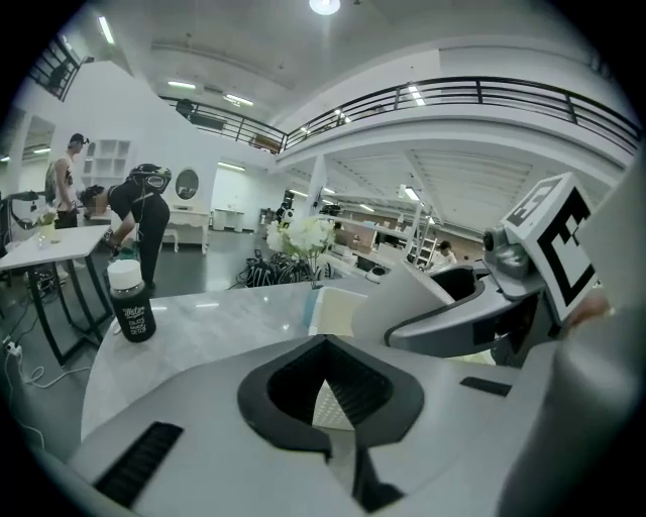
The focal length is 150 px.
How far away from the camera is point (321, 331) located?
15.33 inches

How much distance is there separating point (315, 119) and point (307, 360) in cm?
469.7

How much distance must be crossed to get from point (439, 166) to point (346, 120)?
210.1 cm

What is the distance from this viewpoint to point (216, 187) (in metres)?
3.839

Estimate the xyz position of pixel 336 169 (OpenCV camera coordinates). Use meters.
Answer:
(0.346, -2.244, 3.359)

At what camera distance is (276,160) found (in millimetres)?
4226

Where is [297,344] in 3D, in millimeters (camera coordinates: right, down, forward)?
(-16, 52, 88)

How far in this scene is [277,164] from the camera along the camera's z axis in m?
4.305

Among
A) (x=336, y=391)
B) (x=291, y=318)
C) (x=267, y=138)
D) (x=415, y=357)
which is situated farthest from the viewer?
(x=267, y=138)

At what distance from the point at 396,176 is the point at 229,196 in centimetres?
478.8

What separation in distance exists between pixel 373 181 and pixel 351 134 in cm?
205.2

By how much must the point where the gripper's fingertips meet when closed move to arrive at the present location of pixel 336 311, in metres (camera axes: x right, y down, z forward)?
(0.028, 0.073, 0.266)

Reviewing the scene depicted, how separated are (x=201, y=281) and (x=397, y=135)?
127.12 inches

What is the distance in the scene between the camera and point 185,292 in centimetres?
138.3

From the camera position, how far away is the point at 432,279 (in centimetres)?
16.6

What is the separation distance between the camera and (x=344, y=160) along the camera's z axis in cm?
312.9

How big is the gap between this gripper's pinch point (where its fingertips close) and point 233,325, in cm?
34.2

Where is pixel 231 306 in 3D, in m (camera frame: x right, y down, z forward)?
(-0.268, 0.132, 0.405)

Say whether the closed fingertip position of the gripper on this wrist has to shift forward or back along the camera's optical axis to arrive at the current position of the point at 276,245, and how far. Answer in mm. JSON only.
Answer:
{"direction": "forward", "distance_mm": 226}

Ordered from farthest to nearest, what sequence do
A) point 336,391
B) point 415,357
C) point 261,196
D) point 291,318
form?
point 261,196 → point 291,318 → point 336,391 → point 415,357

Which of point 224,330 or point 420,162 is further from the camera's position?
point 420,162

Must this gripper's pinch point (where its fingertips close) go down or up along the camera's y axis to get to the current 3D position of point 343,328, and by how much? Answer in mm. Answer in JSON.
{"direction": "down", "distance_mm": 124}

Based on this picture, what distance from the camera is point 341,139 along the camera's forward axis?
230.3 centimetres

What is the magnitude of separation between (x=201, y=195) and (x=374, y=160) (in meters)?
3.501

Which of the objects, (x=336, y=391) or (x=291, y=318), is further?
(x=291, y=318)

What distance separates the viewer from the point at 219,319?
0.340m

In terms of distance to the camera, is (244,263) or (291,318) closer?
(291,318)
